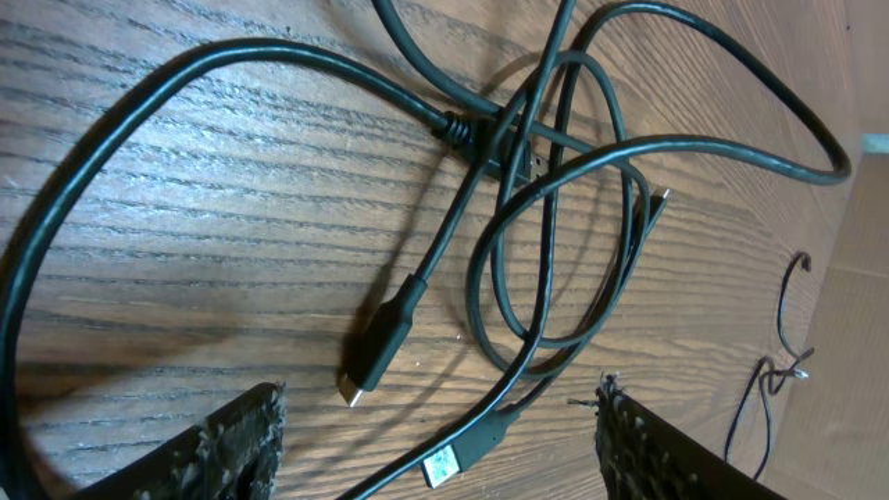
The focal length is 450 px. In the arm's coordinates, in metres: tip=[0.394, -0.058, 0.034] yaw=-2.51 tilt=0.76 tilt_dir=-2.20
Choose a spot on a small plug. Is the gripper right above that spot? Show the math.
Small plug: pixel (368, 359)
Where the gripper would land: (333, 338)
Error right in the picture ≈ 0.006 m
Error up in the picture ≈ -0.006 m
Picture right, in the arm's axes = (cos(yaw), sin(yaw)) = (cos(-2.51), sin(-2.51)) = (-0.807, -0.590)
Picture up, in the arm's axes = (-sin(yaw), cos(yaw)) = (0.590, -0.807)
Move = error right · picture right + error up · picture up = 0.006 · (-0.807, -0.590) + (-0.006) · (0.590, -0.807) = (-0.008, 0.001) m
Goal = tip + move = (0.394, -0.058) + (-0.008, 0.001) = (0.386, -0.057) m
Length of the move = √((-0.008)² + 0.001²) = 0.008 m
Lined up (within 0.02 m)? 0.008 < 0.02, so yes
